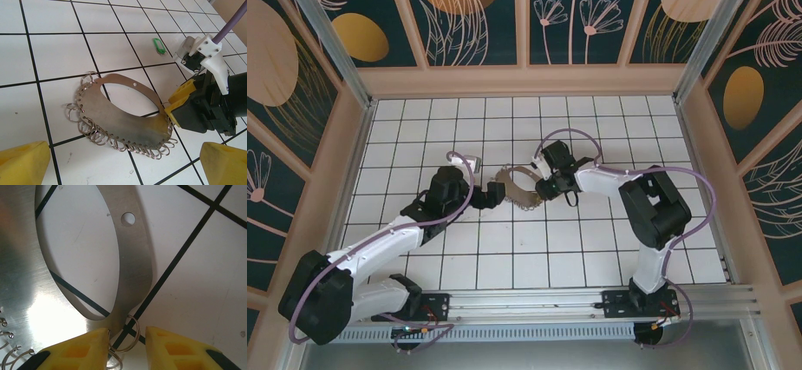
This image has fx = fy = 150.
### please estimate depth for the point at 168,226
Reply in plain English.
I'd estimate 101 mm.

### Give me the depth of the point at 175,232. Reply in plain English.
101 mm.

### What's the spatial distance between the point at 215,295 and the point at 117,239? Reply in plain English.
Approximately 75 mm.

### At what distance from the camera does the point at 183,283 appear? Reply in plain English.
Roughly 101 mm.

